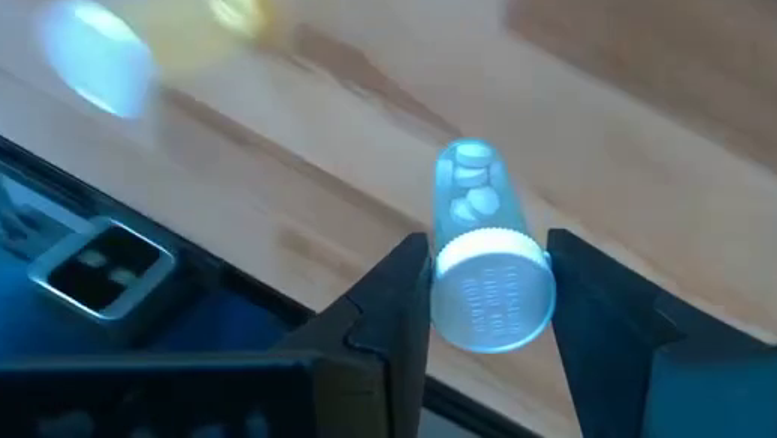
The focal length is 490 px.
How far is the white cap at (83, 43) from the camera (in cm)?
19.9
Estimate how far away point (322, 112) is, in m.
0.189
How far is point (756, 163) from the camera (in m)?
0.149
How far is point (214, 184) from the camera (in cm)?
23.1
